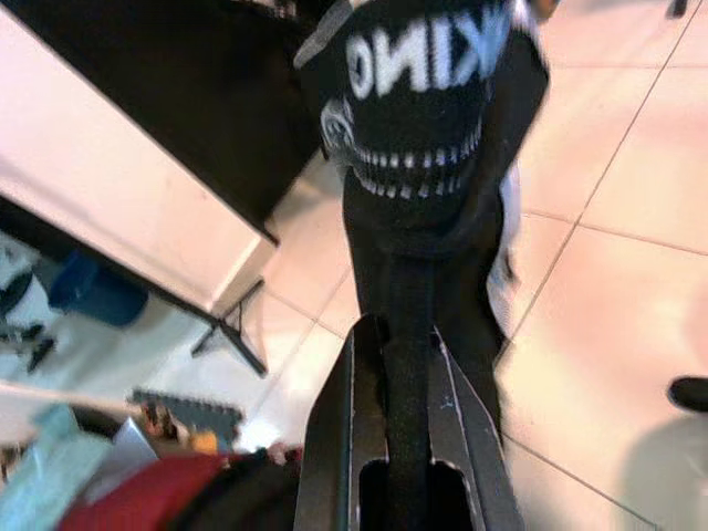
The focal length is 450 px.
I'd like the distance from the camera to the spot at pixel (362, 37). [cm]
7.1 centimetres
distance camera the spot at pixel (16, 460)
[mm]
757 millimetres
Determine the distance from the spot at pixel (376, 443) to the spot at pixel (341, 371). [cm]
2.1 centimetres
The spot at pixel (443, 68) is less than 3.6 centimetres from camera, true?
no
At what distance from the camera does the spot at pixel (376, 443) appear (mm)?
68 millimetres
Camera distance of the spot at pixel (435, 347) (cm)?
9.1 centimetres
